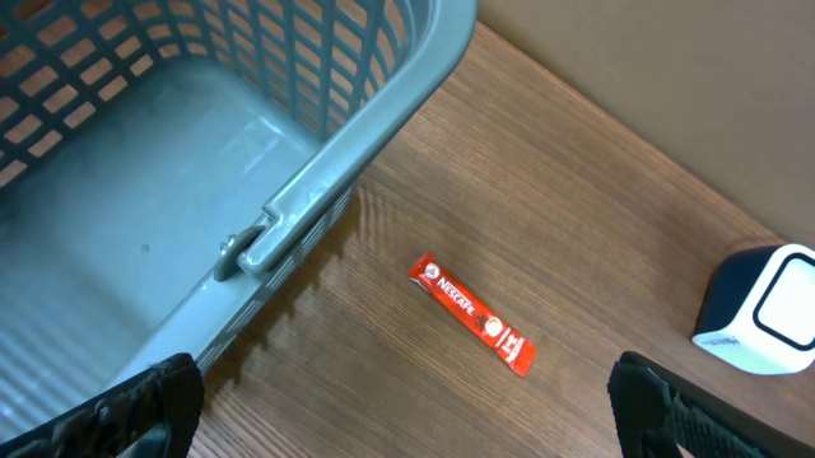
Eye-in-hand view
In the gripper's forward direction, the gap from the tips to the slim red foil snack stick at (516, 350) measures 25.3 cm.
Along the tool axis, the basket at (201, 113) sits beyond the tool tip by 35.4 cm.
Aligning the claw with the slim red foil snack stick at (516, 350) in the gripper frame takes 11.0 cm right and 22.3 cm down.
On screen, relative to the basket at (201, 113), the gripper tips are lower.
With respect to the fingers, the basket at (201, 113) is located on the left.
